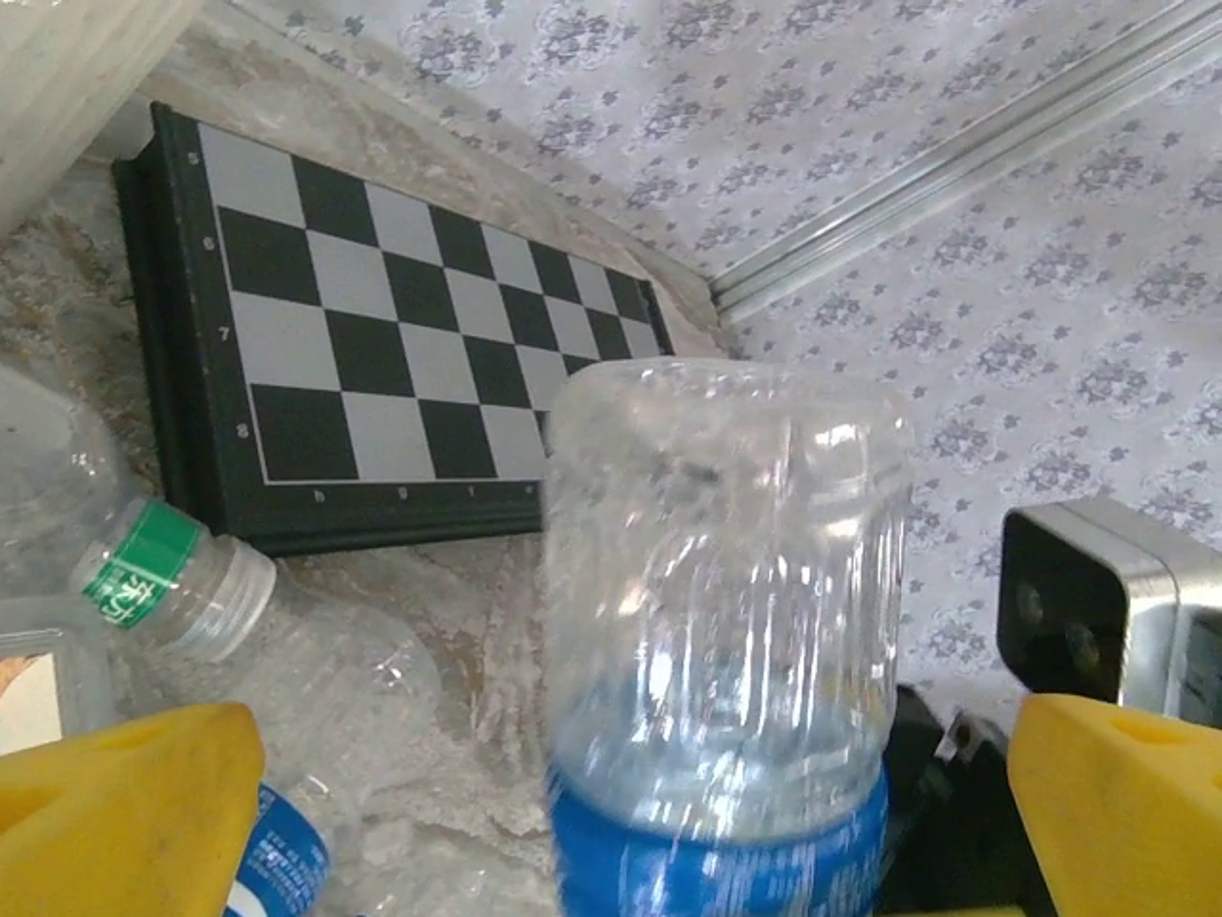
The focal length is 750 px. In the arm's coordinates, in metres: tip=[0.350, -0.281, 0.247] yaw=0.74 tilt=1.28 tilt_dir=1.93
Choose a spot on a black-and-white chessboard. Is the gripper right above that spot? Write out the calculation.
Black-and-white chessboard: at (382, 344)
Going straight down, the gripper lands at: (4, 896)
Offset right in the image ≈ 0.040 m
Offset up in the image ≈ 0.221 m
Image right, in the arm's axes = (cos(yaw), sin(yaw)) = (cos(0.74), sin(0.74)) = (0.738, 0.674)
Image up, in the arm's axes = (-sin(yaw), cos(yaw)) = (-0.674, 0.738)
Move = offset right × image right + offset up × image up = 0.040 × (0.738, 0.674) + 0.221 × (-0.674, 0.738) = (-0.119, 0.190) m
New position = tip + move = (0.350, -0.281) + (-0.119, 0.190) = (0.231, -0.091) m
Distance to move = √((-0.119)² + 0.190²) = 0.224 m
Lined up (within 0.02 m)? 0.224 ≥ 0.02, so no
